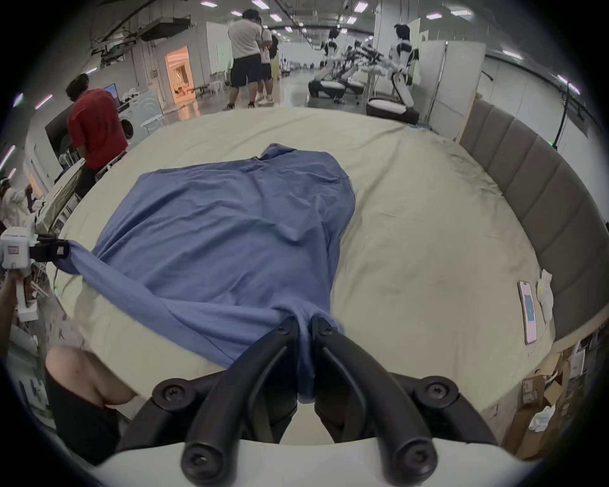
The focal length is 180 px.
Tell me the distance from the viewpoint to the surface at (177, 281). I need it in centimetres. The surface at (177, 281) sits about 23.4 cm away.
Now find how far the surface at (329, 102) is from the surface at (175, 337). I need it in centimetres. My estimate is 365.3 cm.
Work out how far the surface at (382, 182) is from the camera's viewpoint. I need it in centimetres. 39.1 cm from the camera.
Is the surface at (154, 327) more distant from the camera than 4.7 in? Yep
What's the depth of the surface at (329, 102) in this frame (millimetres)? Estimated at 2593 mm.
